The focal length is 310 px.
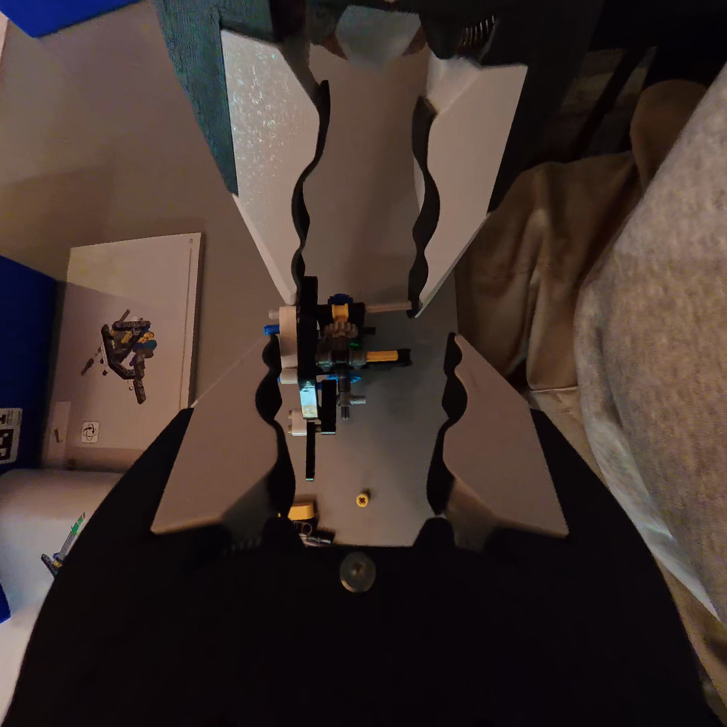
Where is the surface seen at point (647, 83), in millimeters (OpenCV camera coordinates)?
(225, -222, 242)

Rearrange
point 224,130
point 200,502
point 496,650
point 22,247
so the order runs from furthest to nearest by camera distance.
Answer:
point 22,247
point 224,130
point 200,502
point 496,650

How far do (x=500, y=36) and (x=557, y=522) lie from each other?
113 millimetres

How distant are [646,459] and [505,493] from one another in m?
0.13

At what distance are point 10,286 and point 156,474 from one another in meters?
0.28

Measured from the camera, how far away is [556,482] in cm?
6.9

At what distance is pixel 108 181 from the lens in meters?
0.27

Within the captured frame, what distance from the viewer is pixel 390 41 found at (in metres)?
0.09

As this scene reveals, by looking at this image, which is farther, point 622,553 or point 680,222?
point 680,222

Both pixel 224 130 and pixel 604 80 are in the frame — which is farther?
pixel 604 80

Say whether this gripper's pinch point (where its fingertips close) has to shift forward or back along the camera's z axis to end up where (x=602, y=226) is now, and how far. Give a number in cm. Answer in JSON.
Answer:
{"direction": "forward", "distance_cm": 6.6}

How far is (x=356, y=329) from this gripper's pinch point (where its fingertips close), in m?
0.006

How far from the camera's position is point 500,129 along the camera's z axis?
0.294 ft

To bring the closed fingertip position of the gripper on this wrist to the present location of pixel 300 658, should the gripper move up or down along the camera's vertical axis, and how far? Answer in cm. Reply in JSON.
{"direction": "down", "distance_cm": 5.4}

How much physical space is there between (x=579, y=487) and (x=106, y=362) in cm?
30.6

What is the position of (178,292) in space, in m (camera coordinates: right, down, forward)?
(-0.143, -0.055, 0.236)

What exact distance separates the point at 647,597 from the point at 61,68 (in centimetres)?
53.5

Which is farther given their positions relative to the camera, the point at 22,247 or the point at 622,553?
the point at 22,247

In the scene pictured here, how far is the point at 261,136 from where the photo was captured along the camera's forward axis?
0.292ft

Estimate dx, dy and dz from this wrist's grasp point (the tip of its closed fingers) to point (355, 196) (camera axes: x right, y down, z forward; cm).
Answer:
(-0.6, -10.8, 7.0)

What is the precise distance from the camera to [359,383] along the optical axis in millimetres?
204

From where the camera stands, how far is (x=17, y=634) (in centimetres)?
22.0

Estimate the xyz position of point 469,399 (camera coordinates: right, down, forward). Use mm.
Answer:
(32, 11, 93)

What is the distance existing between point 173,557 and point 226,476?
0.057 ft

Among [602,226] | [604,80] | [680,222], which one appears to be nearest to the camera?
[680,222]

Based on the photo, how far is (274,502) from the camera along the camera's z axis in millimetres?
71

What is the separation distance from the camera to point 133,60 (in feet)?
0.92
